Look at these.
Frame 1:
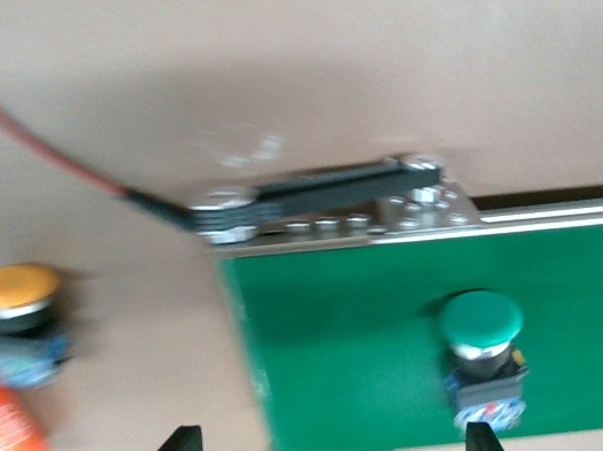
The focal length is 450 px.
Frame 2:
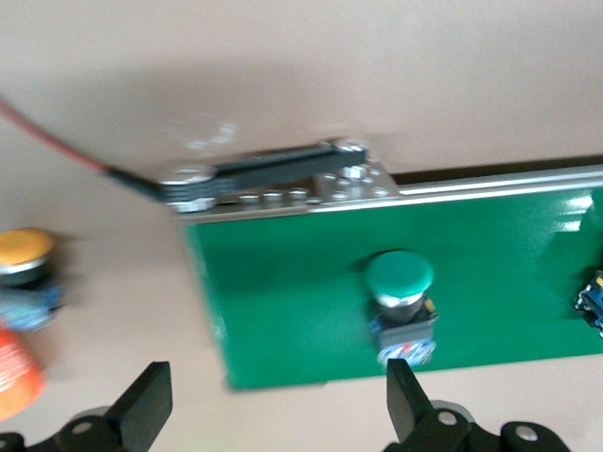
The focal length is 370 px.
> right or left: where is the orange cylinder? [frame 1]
left
